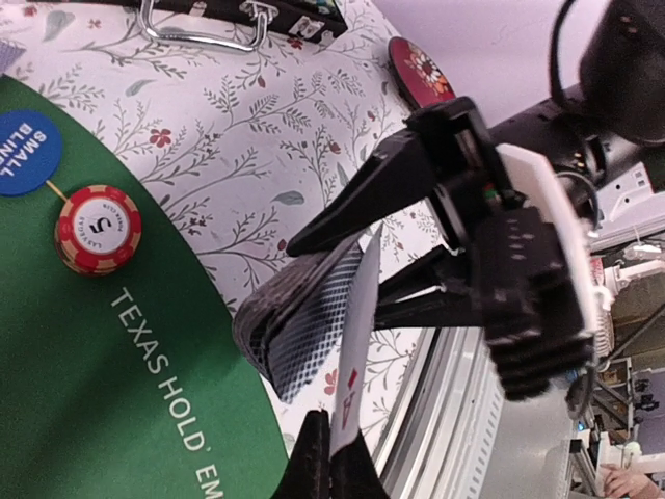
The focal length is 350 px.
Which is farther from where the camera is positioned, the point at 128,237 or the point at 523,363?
the point at 128,237

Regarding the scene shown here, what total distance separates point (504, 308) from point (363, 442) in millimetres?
45

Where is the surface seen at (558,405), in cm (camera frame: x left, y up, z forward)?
(-40.6, -28.6, 49.4)

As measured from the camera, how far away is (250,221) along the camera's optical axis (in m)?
0.210

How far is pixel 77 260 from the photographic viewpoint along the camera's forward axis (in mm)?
125

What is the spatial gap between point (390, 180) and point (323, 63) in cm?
23.4

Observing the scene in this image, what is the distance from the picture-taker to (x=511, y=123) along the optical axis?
5.86 inches

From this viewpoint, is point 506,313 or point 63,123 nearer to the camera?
point 506,313

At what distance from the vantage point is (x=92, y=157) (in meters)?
0.152

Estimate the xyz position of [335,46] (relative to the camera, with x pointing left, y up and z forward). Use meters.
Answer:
(-0.006, 0.211, 0.338)

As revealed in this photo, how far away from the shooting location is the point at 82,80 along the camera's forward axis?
0.514 ft

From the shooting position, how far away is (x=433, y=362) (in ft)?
0.939

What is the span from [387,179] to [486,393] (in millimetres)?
307

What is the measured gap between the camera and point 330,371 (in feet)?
0.704

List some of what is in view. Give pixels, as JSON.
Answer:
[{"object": "single card", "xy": [355, 333]}]

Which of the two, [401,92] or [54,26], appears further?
[401,92]

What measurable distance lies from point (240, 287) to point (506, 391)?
0.500 feet

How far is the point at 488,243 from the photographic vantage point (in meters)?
0.086
